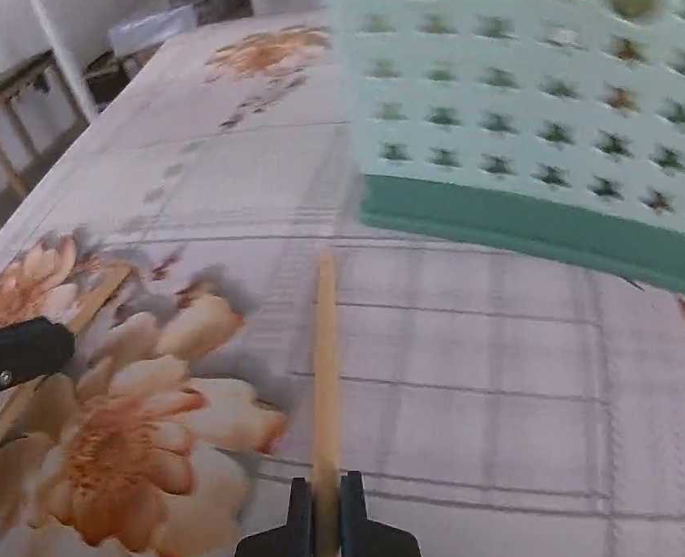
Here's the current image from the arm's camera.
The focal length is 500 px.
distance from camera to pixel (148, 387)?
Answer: 159 millimeters
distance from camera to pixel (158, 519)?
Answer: 124 millimeters
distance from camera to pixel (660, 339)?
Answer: 139 millimeters
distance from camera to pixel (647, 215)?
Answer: 142 millimeters
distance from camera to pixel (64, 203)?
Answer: 278 millimeters
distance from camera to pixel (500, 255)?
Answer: 176 millimeters
